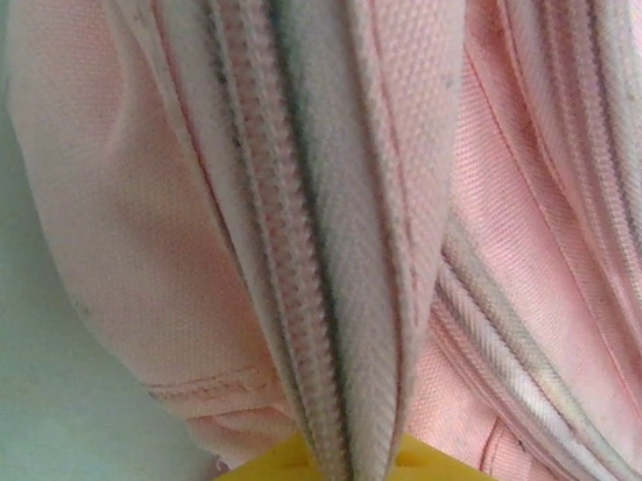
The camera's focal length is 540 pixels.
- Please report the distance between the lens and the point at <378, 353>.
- Close to 6.0 centimeters.
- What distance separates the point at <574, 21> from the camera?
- 7.5 centimeters from the camera.
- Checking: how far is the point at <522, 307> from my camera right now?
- Approximately 9.3 centimeters.
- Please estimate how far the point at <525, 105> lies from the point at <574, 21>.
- I'd say 1.4 centimeters.
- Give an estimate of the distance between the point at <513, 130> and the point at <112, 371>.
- Just about 9.3 centimeters.
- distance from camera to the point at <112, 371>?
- Around 11.4 centimeters.
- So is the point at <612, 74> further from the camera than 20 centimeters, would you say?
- No
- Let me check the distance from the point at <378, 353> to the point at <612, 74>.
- 5.5 centimeters
